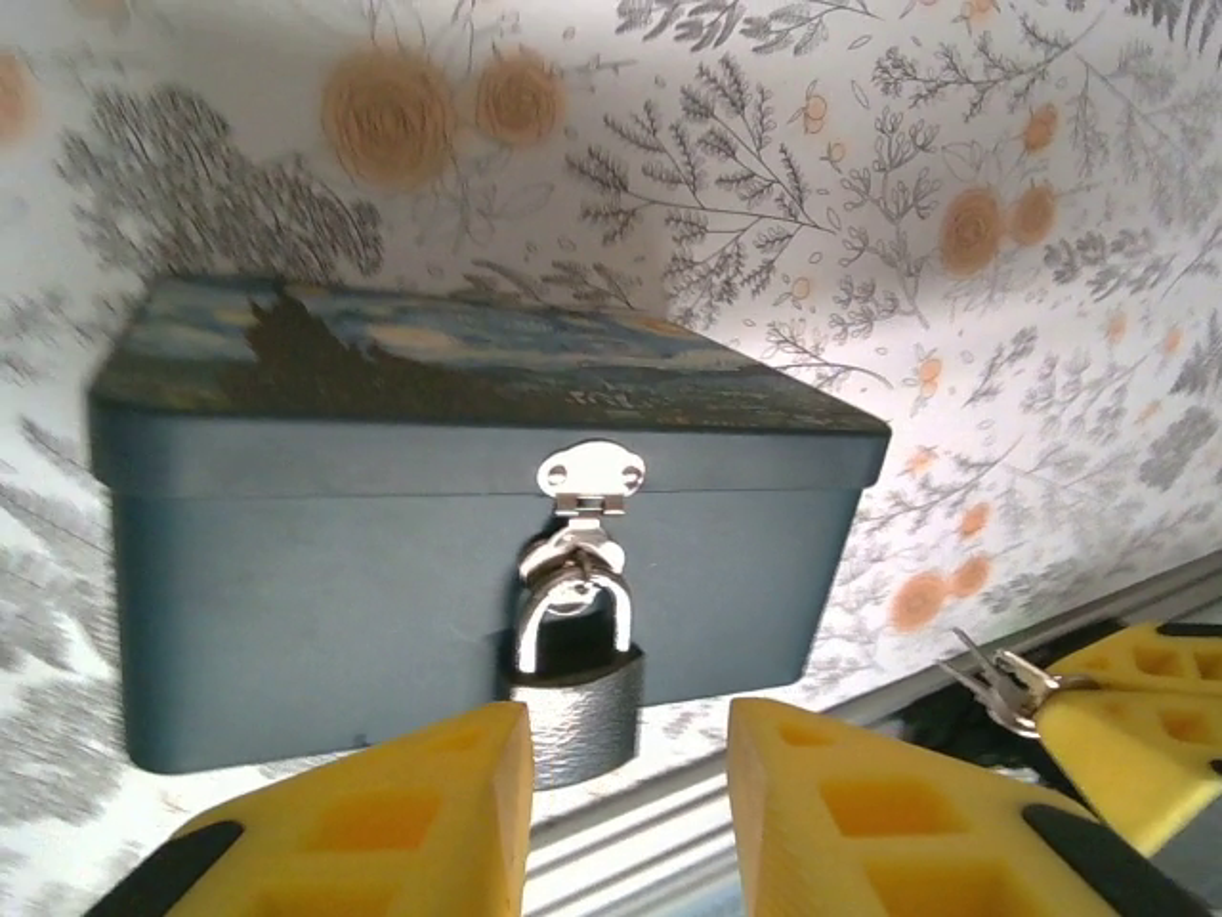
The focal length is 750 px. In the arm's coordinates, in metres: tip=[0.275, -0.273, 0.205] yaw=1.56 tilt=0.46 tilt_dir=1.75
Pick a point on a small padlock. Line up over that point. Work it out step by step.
Small padlock: pixel (573, 681)
Where the gripper would land: (486, 533)
Offset right in the picture ≈ 0.013 m
Offset up in the picture ≈ -0.034 m
Picture right, in the arm's axes = (cos(yaw), sin(yaw)) = (cos(1.56), sin(1.56)) = (0.011, 1.000)
Picture up, in the arm's axes = (-sin(yaw), cos(yaw)) = (-1.000, 0.011)
Move = offset right × picture right + offset up × picture up = 0.013 × (0.011, 1.000) + (-0.034) × (-1.000, 0.011) = (0.034, 0.013) m
Goal = tip + move = (0.275, -0.273) + (0.034, 0.013) = (0.309, -0.260) m
Distance to move = √(0.034² + 0.013²) = 0.036 m
Already lined up (within 0.02 m)? 0.036 ≥ 0.02, so no
